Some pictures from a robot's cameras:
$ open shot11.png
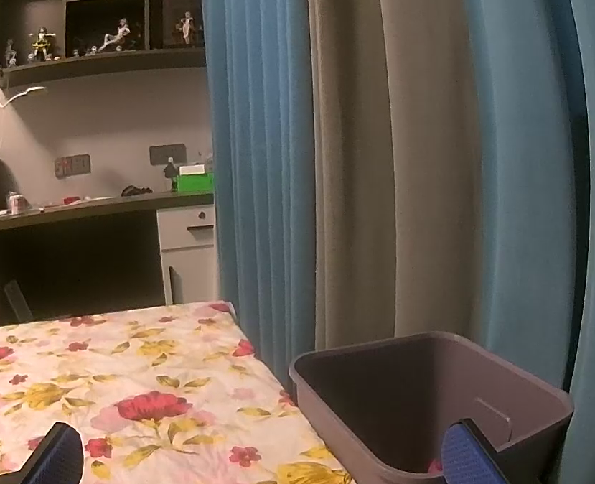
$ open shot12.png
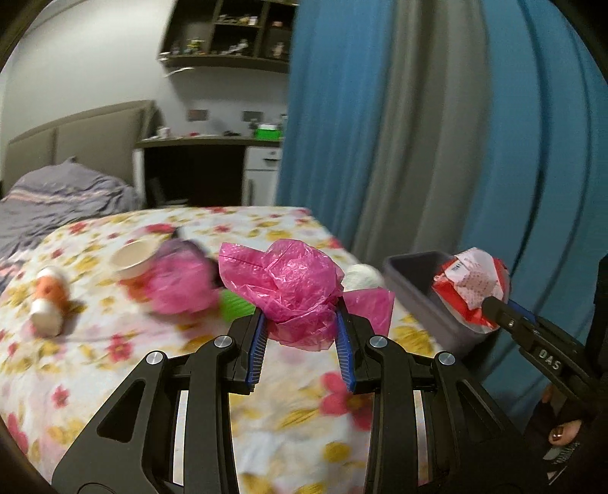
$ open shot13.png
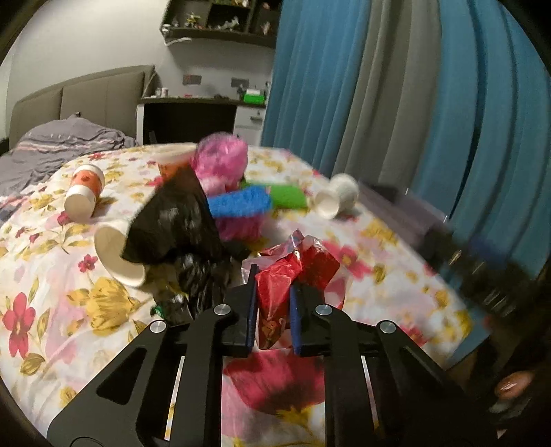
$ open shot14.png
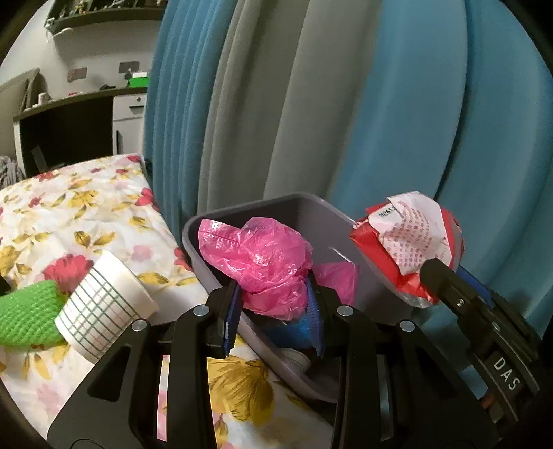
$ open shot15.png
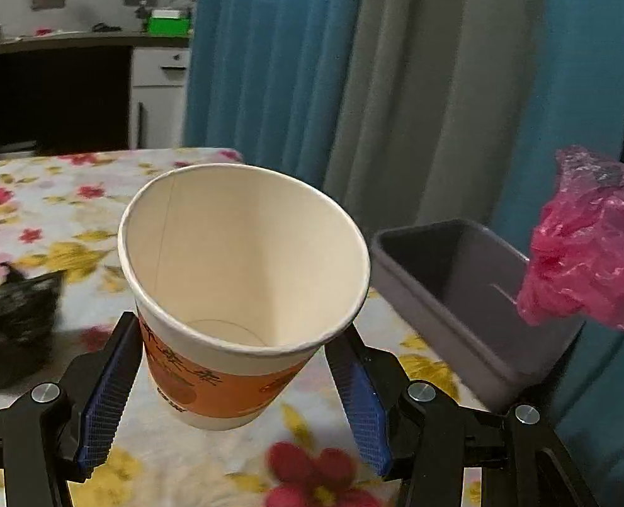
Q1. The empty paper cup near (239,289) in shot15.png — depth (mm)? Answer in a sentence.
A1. The empty paper cup near (239,289) in shot15.png sits about 140 mm away.

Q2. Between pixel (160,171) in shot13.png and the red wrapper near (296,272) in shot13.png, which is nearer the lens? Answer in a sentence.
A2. The red wrapper near (296,272) in shot13.png is closest.

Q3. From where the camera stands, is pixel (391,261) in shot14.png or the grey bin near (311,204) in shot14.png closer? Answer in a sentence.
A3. Pixel (391,261) in shot14.png is closer to the camera.

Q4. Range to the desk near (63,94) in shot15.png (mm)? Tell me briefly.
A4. Somewhere near 1163 mm.

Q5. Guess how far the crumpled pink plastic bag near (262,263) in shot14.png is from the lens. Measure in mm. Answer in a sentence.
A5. Its depth is about 97 mm.

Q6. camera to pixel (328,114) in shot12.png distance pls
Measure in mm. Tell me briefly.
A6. About 808 mm from the camera.

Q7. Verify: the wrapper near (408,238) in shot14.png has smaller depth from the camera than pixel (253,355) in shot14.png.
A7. Yes

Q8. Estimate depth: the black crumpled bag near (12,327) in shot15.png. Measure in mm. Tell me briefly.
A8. About 184 mm.

